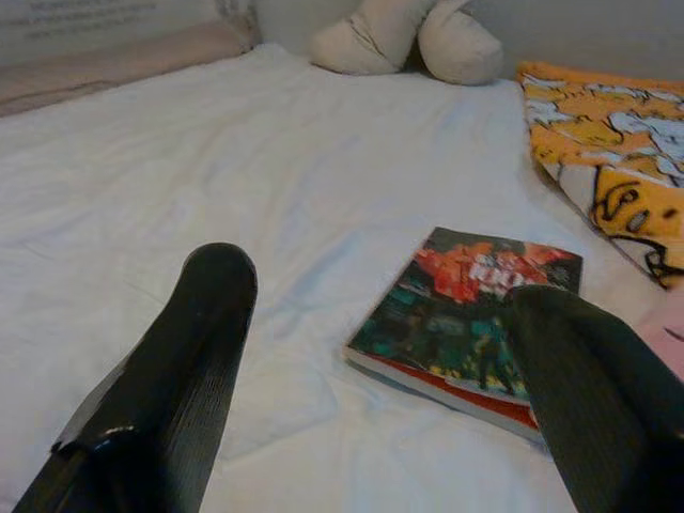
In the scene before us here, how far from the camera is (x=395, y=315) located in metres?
0.33

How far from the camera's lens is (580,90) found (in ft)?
3.28

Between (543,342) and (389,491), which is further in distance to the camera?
(389,491)

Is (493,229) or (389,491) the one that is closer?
(389,491)

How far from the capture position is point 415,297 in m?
0.35

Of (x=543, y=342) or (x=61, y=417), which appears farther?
(x=61, y=417)

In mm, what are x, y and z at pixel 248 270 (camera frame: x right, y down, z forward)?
(-22, 3, 98)

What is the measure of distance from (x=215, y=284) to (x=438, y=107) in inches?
33.24

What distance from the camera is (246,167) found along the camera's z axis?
580mm

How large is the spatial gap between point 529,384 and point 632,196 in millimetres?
442

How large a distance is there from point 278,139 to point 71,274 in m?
0.38

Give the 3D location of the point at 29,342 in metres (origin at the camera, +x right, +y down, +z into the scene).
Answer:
(-0.226, 0.059, 0.311)

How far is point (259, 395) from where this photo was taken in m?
0.28

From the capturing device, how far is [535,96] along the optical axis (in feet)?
3.06

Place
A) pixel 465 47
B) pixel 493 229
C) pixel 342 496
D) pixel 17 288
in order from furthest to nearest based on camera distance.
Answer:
pixel 465 47, pixel 493 229, pixel 17 288, pixel 342 496

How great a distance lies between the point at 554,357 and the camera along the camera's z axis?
0.270ft

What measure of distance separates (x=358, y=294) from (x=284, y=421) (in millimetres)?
127

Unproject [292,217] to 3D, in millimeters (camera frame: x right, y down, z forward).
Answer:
(-58, -44, 472)

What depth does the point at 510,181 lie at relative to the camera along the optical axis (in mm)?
581

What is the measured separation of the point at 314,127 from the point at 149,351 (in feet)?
2.30

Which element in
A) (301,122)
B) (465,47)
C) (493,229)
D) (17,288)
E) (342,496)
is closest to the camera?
(342,496)

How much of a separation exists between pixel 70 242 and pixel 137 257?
0.08 m

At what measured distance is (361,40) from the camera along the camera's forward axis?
1042 millimetres
